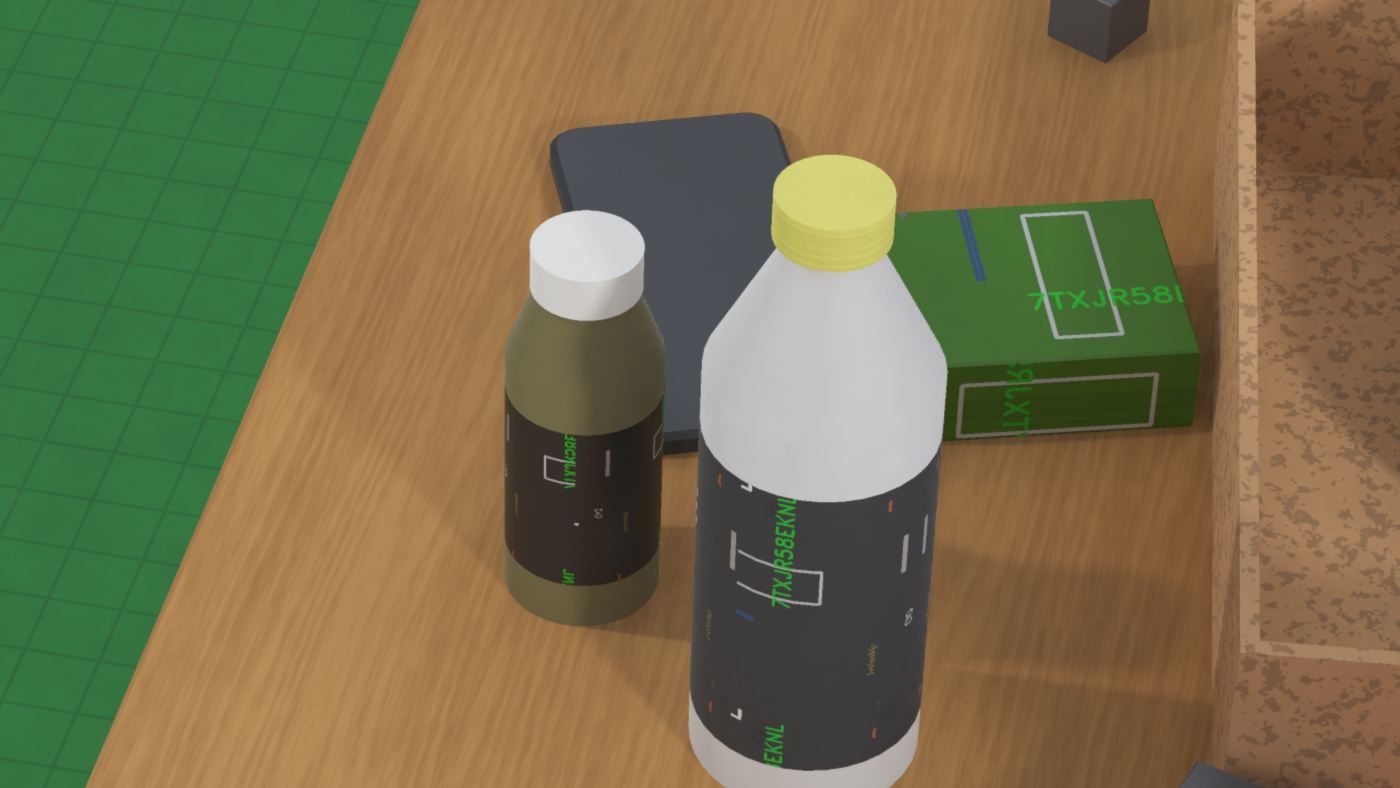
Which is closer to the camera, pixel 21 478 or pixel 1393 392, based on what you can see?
pixel 1393 392

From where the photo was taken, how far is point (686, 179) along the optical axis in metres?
1.461

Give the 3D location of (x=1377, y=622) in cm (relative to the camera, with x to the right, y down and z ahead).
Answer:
(18.6, 6.3, 132.7)

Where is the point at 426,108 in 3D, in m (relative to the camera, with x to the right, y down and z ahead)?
(-0.085, -0.089, 1.499)

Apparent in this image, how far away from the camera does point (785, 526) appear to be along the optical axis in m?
1.206

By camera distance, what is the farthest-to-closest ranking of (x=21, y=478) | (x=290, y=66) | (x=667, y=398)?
(x=290, y=66) > (x=21, y=478) > (x=667, y=398)

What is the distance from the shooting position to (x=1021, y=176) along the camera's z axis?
148.1 centimetres

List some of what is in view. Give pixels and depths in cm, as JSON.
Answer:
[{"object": "box", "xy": [1052, 317], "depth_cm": 138.3}]

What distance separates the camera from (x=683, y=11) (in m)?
1.542

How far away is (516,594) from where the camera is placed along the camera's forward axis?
132.7 cm

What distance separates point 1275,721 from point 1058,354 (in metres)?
0.179

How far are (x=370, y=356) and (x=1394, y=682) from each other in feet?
1.125

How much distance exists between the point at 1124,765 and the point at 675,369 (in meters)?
0.193

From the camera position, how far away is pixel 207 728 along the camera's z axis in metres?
1.287

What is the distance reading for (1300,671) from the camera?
121.4 centimetres

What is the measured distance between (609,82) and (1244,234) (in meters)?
0.254

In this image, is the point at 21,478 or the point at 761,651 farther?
the point at 21,478

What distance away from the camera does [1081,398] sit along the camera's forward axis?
1380 millimetres
